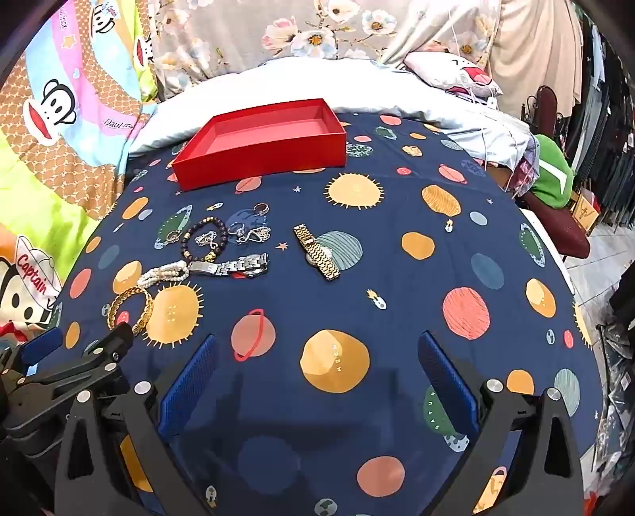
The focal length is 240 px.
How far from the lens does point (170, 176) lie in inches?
13.96

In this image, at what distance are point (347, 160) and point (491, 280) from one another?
0.814ft

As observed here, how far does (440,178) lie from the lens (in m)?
0.30

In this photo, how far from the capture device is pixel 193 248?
23.9cm

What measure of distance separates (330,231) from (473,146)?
1.692 ft

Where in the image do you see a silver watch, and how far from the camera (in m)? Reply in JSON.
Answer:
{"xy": [234, 267], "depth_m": 0.210}

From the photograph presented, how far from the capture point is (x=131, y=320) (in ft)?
0.60

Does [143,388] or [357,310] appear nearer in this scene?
[143,388]

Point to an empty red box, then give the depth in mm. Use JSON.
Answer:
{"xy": [261, 143], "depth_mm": 275}

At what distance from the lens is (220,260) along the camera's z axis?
0.740ft

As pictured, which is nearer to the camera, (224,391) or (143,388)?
(143,388)

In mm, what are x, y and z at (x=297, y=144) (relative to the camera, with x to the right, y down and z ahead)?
(-27, -155, 282)

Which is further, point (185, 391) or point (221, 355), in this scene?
point (221, 355)

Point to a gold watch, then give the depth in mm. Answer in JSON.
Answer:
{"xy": [316, 252], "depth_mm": 217}

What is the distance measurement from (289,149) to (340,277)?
18.7 cm

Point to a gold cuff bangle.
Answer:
[131, 307]

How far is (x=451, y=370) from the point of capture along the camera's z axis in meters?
0.08

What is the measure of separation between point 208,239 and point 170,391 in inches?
8.01

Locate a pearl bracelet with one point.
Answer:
(164, 274)

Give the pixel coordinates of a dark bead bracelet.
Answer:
(204,237)

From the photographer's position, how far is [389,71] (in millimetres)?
858

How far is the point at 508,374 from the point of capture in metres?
0.14

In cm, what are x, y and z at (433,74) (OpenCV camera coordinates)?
(47.6, -79.8, 69.9)
